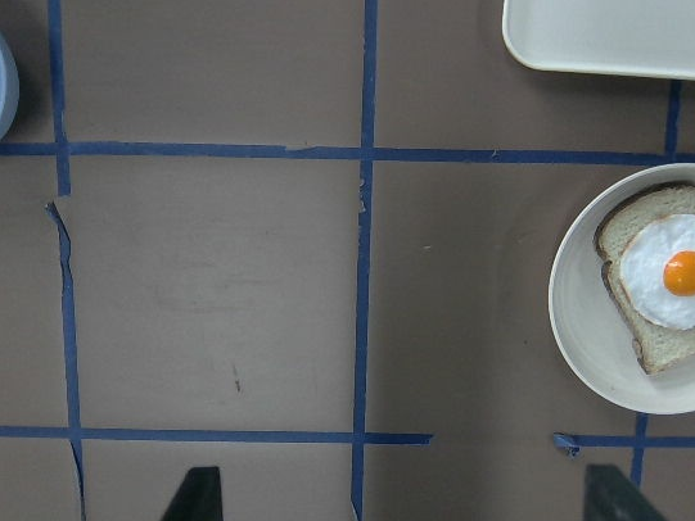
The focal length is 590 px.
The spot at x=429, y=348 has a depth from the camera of 0.50 m.
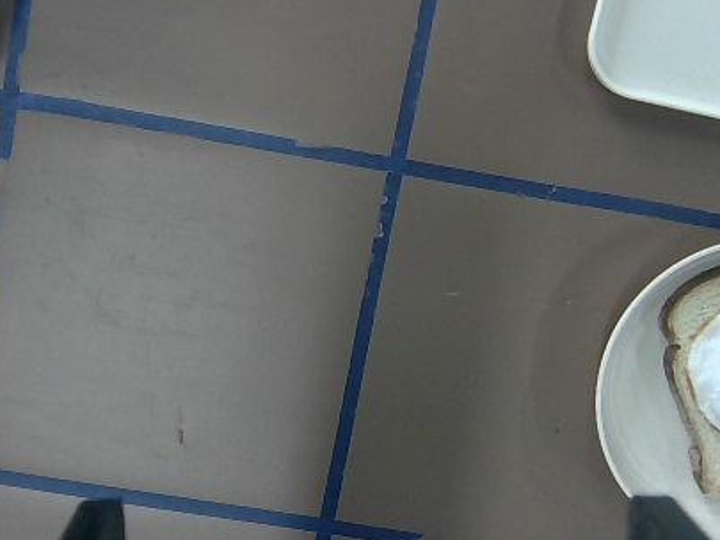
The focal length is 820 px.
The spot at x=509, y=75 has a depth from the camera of 0.52 m.
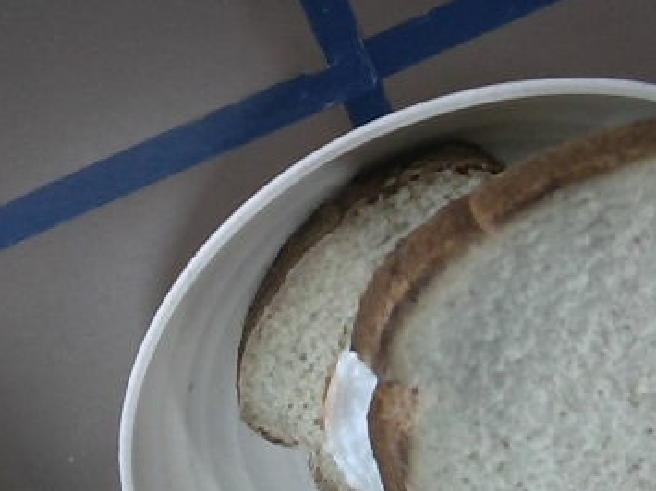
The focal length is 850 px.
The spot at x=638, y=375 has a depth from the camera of 0.19 m.
